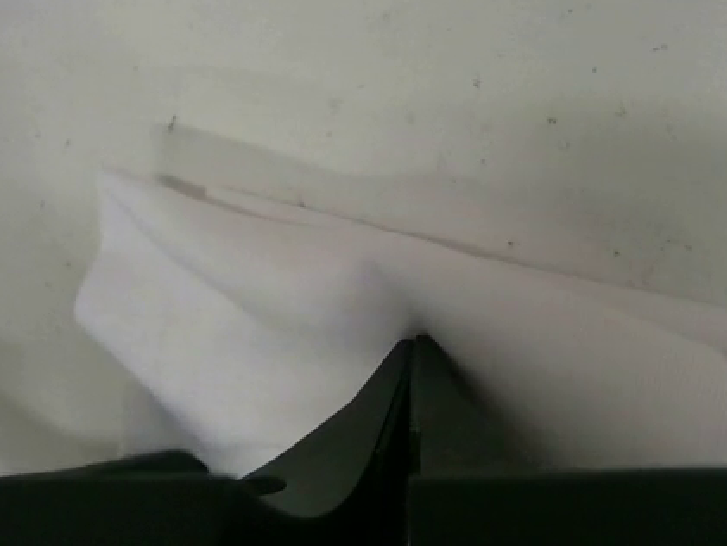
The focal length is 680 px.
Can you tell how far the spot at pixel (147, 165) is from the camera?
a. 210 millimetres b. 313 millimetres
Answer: a
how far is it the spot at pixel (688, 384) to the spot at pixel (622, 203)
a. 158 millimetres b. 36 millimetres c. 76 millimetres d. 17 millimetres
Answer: b
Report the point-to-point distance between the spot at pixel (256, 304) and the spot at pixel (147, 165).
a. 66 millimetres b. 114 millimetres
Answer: a
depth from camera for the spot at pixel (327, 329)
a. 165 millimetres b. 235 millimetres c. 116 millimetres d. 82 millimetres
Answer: a
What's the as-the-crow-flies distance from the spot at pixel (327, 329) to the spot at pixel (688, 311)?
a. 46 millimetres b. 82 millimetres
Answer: b
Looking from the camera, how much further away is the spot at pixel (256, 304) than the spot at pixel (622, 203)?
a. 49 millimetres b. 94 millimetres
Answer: a
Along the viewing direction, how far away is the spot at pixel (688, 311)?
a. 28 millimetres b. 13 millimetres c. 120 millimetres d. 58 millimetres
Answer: c
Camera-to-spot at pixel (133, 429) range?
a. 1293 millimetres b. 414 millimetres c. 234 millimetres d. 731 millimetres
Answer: c
